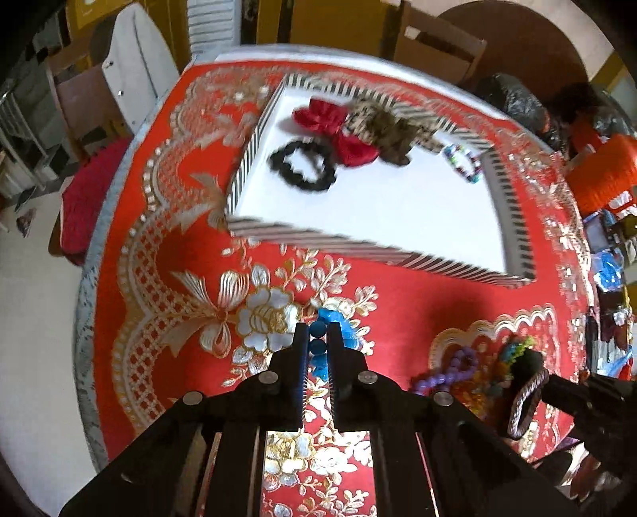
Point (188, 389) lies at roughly 5.9 in from the camera.
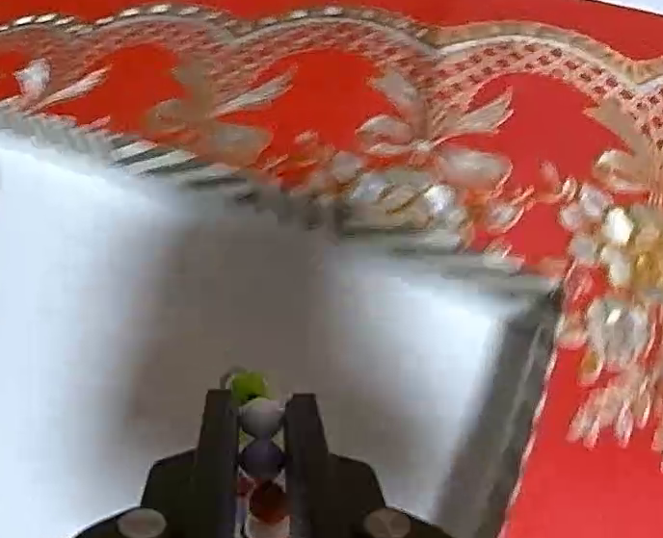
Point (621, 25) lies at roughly 11.2 in from the camera.
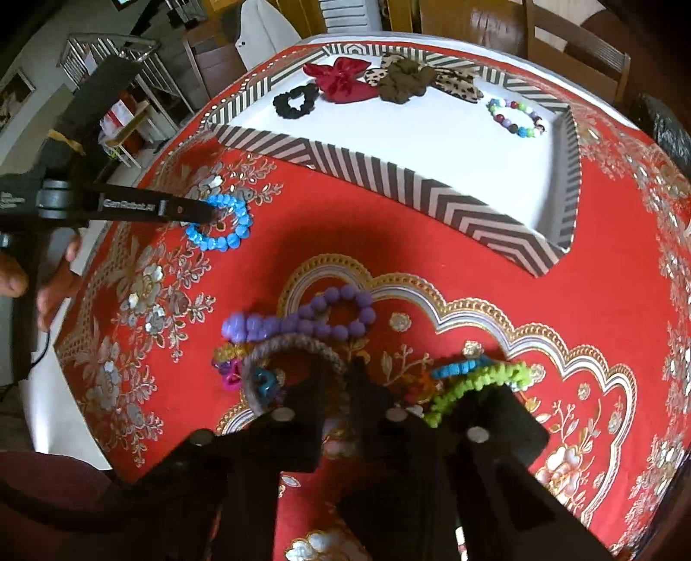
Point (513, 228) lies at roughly 4.5 in from the camera.
